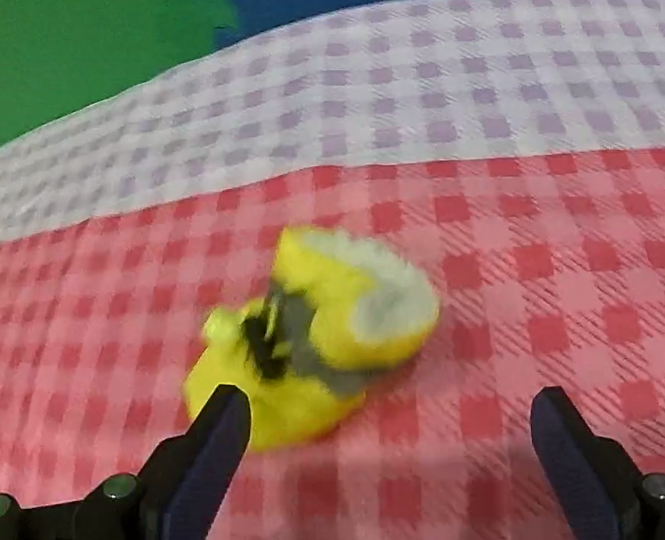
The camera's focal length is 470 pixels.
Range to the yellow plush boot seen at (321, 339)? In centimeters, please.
12.2 cm
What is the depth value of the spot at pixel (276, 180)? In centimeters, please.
21.9 cm
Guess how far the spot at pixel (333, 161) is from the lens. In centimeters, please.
21.4 cm
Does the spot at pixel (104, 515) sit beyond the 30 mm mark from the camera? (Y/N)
Y
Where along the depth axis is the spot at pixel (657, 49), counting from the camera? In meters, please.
0.196 m
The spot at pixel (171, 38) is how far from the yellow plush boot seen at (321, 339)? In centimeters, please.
29.8 cm
